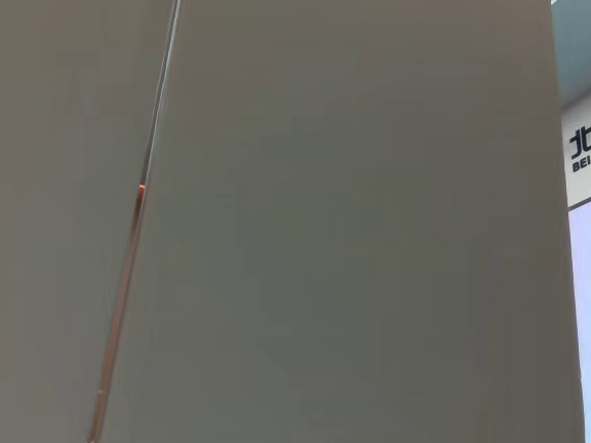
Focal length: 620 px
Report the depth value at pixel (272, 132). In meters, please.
Measured from the camera, pixel (272, 132) is 0.520 meters away.
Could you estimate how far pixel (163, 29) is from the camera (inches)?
The depth of pixel (163, 29) is 19.8 inches.
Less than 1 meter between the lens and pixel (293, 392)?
Yep
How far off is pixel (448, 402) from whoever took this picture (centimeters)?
The distance between the lens and pixel (448, 402) is 52.0 centimeters.
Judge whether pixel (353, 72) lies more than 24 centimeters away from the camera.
Yep
